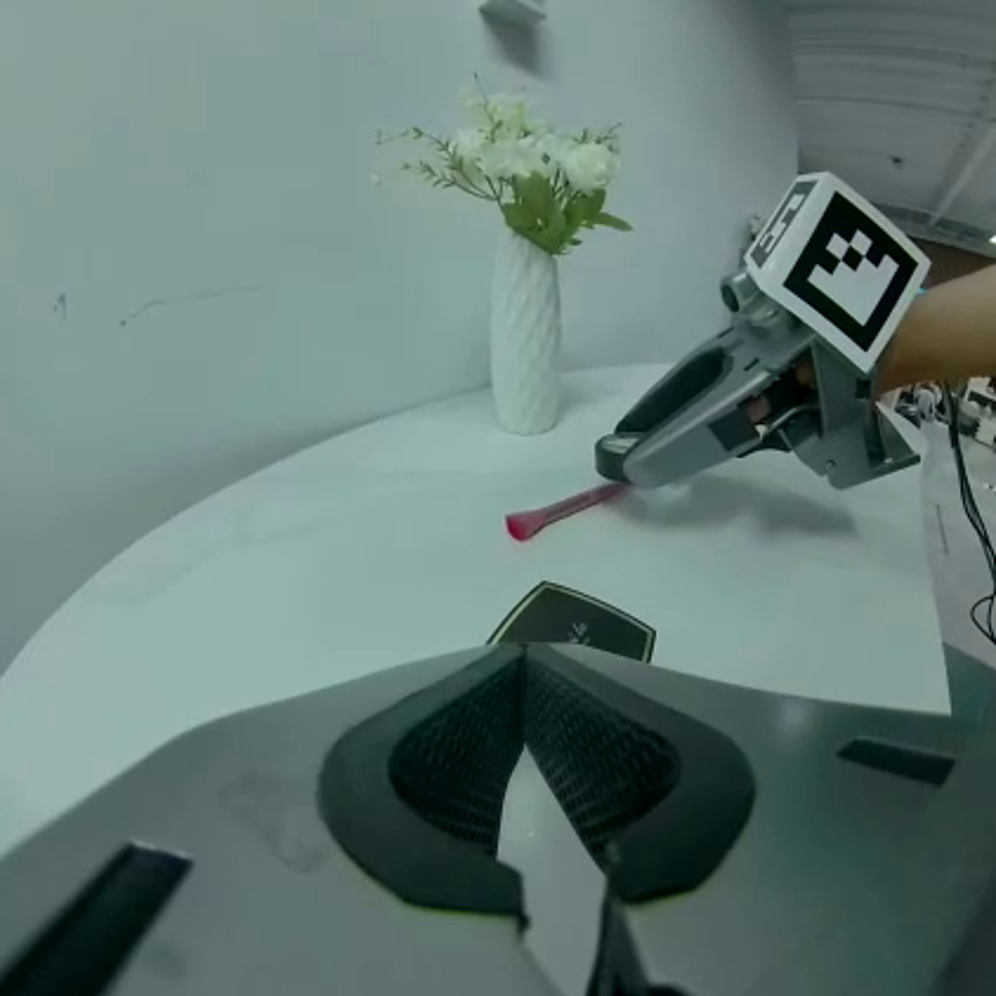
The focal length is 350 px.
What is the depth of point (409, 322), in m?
0.405
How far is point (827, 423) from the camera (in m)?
0.144
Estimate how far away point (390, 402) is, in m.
0.429
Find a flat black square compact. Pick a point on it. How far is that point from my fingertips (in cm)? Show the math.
Where the fingertips would meet: pixel (535, 635), depth ≈ 11.0 cm
Flat black square compact: pixel (572, 628), depth ≈ 15.2 cm
Forward = object depth - fingertip depth = 15.2 - 11.0 = 4.2 cm
Right of the fingertips ≈ 1.9 cm
Down from the fingertips ≈ 1.8 cm
Distance = √(forward² + right² + down²) = √(4.2² + 1.9² + 1.8²) = 4.9 cm
